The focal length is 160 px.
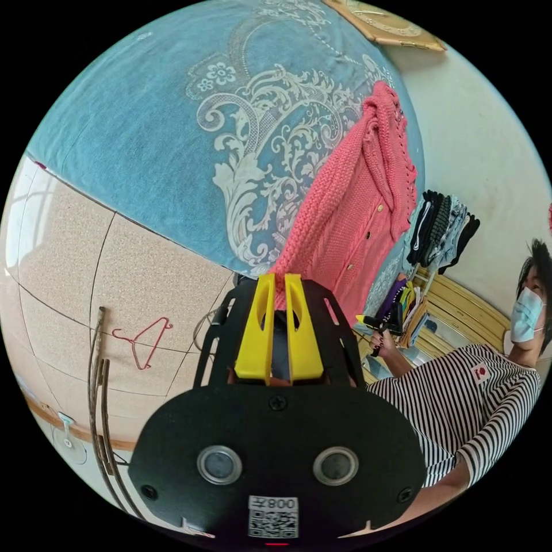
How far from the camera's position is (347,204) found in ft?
1.016

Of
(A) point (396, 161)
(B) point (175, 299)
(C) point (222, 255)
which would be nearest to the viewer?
(C) point (222, 255)

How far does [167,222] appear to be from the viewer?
0.543ft

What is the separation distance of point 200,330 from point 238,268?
84.7 cm

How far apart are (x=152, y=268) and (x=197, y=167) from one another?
693mm

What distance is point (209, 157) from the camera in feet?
0.480

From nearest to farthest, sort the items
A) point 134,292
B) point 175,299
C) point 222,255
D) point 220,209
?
1. point 220,209
2. point 222,255
3. point 134,292
4. point 175,299

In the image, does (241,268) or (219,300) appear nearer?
(241,268)

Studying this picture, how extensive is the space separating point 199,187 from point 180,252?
63.2 cm

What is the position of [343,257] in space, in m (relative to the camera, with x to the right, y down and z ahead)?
(0.164, -0.059, 0.384)

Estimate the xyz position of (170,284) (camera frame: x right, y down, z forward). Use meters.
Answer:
(-0.545, 0.021, 0.706)

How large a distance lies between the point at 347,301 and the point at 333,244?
250 millimetres

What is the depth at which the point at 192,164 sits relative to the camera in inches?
5.51

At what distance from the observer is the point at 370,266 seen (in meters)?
0.525

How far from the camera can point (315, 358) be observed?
0.067 meters

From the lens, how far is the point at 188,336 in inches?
35.32

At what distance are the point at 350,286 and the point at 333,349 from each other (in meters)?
0.432

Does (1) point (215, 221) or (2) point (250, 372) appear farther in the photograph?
(1) point (215, 221)

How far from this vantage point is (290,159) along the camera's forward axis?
0.208 metres

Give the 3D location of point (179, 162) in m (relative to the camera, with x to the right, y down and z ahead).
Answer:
(-0.110, -0.131, 0.129)

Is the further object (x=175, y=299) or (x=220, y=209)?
(x=175, y=299)

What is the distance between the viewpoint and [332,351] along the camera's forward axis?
0.227ft

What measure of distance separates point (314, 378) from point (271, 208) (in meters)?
0.228
